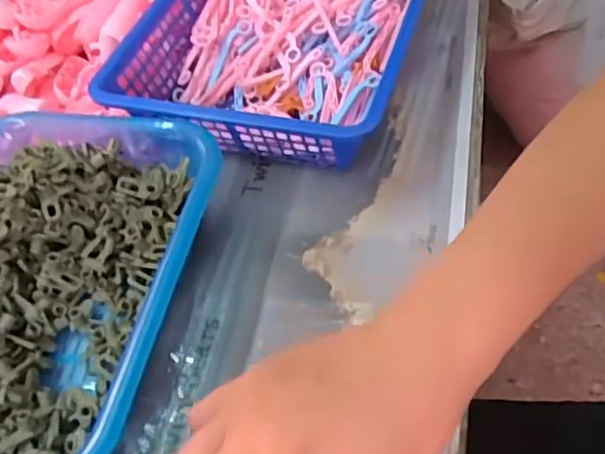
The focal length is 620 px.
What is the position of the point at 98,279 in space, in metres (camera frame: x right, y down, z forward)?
(-0.131, 0.035, 0.408)

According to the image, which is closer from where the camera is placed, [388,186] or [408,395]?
[408,395]

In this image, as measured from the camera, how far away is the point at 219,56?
0.538 m

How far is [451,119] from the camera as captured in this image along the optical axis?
1.615 ft

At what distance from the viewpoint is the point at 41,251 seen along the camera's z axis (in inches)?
16.12

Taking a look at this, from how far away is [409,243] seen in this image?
41.7cm

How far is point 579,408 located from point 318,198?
26.5 cm

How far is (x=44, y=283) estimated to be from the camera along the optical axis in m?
0.399

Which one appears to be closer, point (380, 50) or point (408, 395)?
point (408, 395)

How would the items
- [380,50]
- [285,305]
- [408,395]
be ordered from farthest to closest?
1. [380,50]
2. [285,305]
3. [408,395]

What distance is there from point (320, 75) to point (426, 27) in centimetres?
13.1

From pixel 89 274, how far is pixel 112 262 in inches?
0.64

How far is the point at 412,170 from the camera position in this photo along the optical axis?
1.516ft

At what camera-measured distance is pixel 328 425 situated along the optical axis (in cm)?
20.7

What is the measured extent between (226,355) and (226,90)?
24.6 cm

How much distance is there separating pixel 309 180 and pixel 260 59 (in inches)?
5.02

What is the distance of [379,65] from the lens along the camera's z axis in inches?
19.33

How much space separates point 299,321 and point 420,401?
0.547 ft

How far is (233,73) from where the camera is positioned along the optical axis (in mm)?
534

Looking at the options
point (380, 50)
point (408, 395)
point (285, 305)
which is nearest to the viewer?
point (408, 395)

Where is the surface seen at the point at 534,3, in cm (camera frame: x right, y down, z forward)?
(37.2, -35.2, 100.1)

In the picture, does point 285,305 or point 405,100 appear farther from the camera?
point 405,100

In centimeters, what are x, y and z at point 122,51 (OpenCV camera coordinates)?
(-13.0, -12.6, 47.9)
